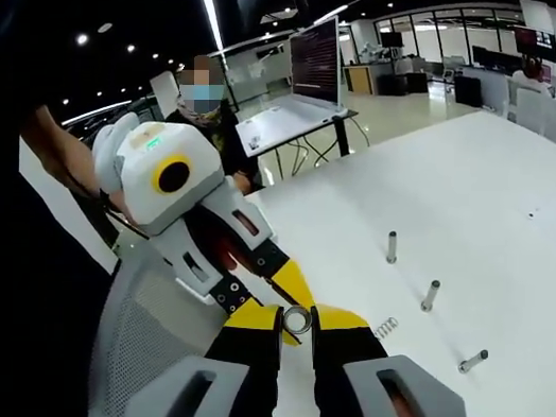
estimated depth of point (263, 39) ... 464.5 centimetres
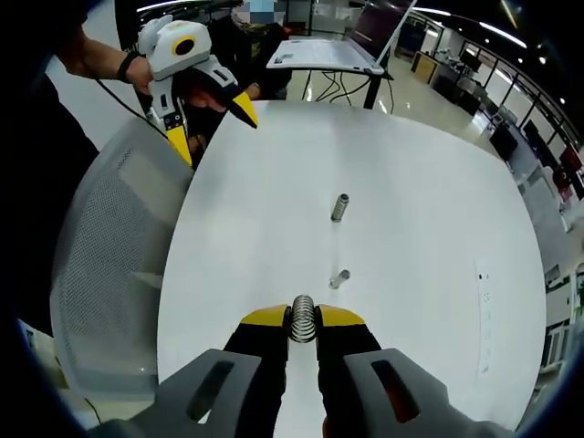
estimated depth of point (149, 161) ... 24.8 centimetres
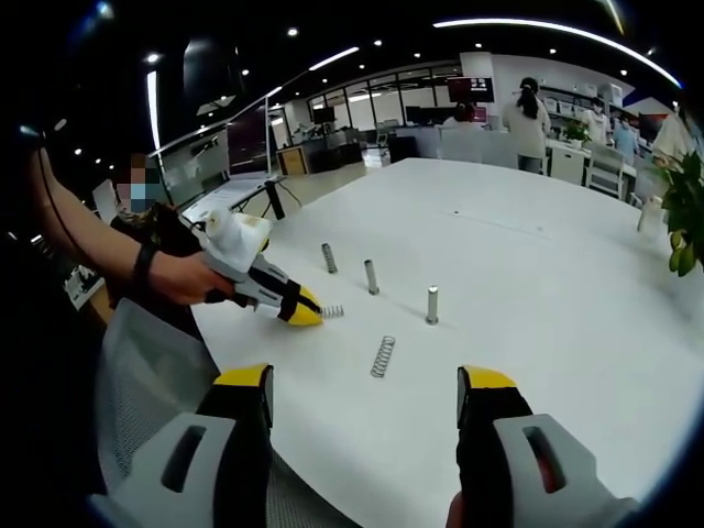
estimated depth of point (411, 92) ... 448.6 centimetres
